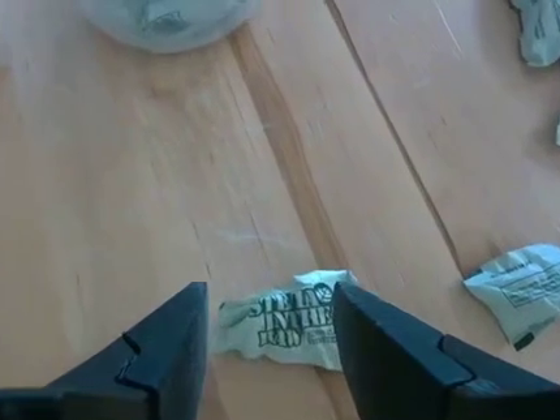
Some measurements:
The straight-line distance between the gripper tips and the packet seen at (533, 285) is 3.2 in.
